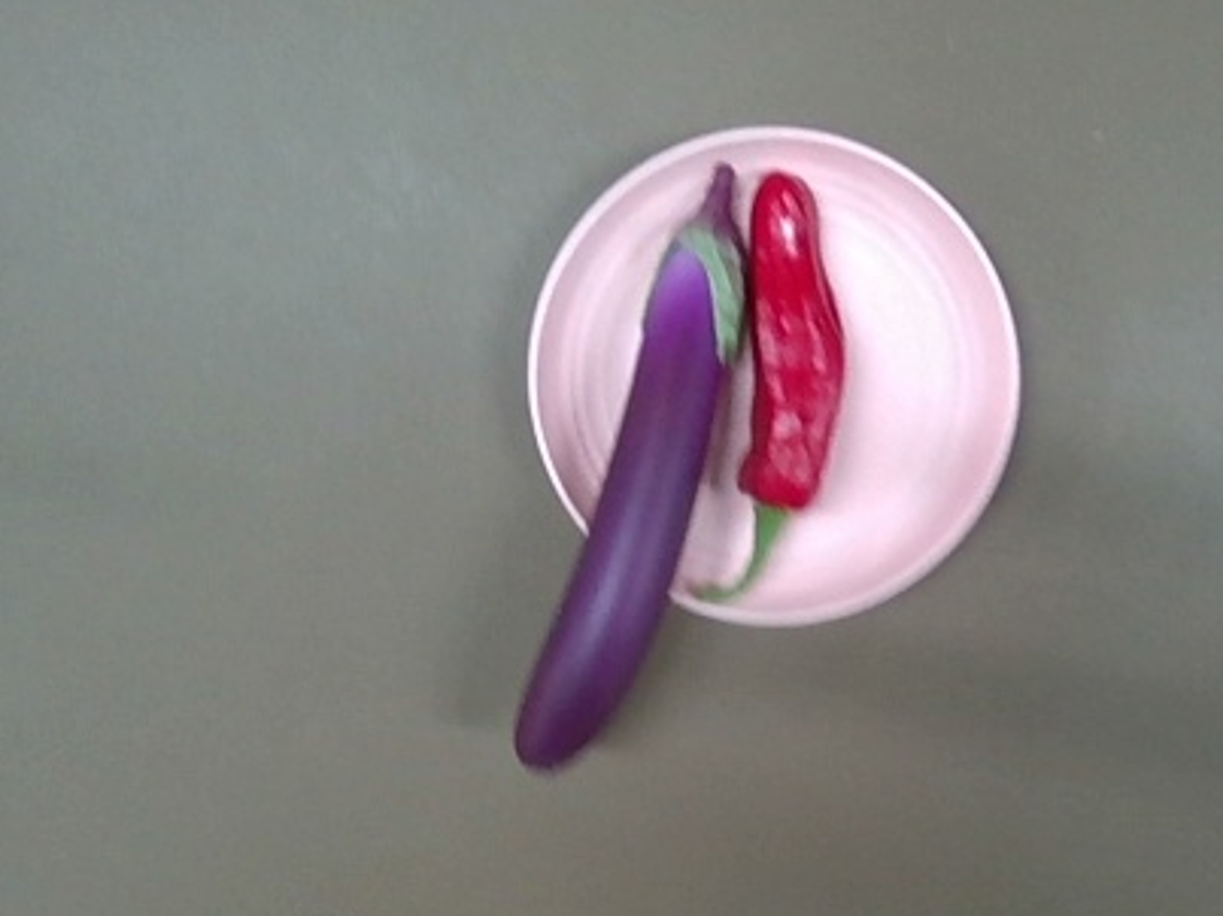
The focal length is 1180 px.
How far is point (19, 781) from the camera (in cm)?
52.1
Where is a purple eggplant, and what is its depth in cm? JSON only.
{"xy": [602, 632], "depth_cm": 44.9}
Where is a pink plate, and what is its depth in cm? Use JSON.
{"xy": [924, 435], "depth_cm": 50.1}
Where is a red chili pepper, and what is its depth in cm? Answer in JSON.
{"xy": [796, 316], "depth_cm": 46.3}
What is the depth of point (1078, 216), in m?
0.494
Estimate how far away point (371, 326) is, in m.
0.491
